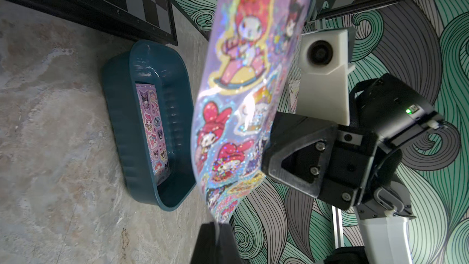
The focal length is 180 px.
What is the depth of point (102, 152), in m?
0.256
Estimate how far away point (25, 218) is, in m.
0.173
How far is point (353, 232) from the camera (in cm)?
69.3
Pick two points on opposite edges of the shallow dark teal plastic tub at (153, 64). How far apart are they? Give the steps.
True span ≈ 23.7 cm
Edges: (136, 42), (174, 208)
Span in the image = √((174 − 136)² + (208 − 42)²) = 170 px
